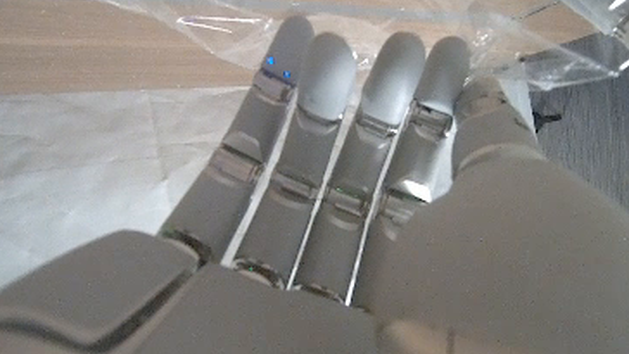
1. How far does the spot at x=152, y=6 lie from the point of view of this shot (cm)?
28.2 cm
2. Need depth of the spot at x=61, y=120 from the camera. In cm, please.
45.7 cm
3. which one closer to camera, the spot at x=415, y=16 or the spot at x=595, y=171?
the spot at x=415, y=16
